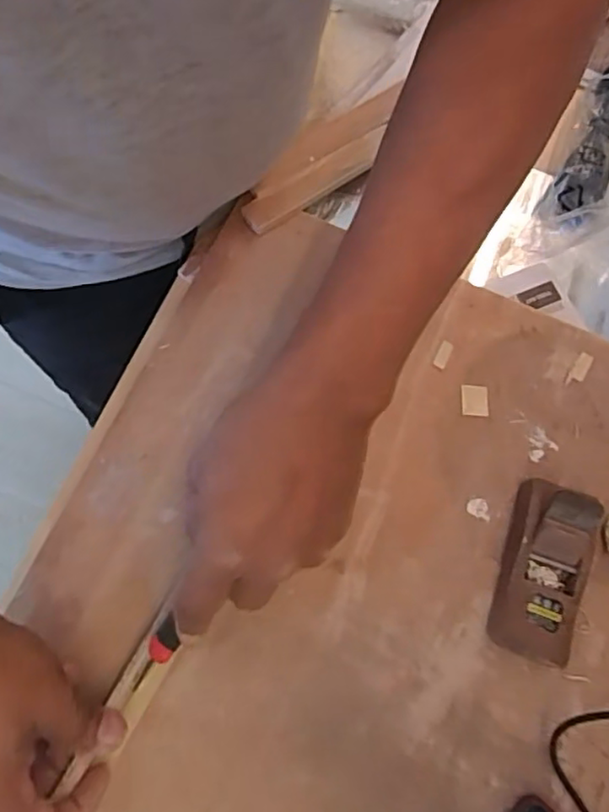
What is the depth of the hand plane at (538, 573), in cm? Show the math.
Endpoints: (566, 488), (521, 656)
Physical span ≈ 10.9 cm
Apparent span = √((566 − 521)² + (656 − 488)²) = 174 px
Focal length ≈ 630 px
Distance = focal length × physical span ÷ apparent span = 630 × 10.9 ÷ 174 = 39.5 cm
